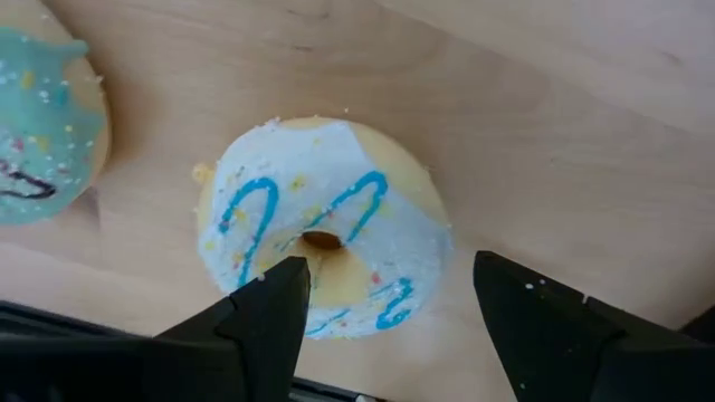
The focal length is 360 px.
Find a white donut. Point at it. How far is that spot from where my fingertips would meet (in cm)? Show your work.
Where the fingertips would meet: at (394, 265), depth ≈ 10.9 cm
White donut: at (314, 176), depth ≈ 9.9 cm
Ahead = object depth − fingertip depth = 9.9 − 10.9 = -1.0 cm
Right of the fingertips ≈ -2.3 cm
Down from the fingertips ≈ -2.6 cm
Distance = √(ahead² + right² + down²) = √((-1.0)² + (-2.3)² + (-2.6)²) = 3.6 cm
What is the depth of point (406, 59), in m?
0.104
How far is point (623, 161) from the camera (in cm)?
11.5
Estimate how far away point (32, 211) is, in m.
0.117
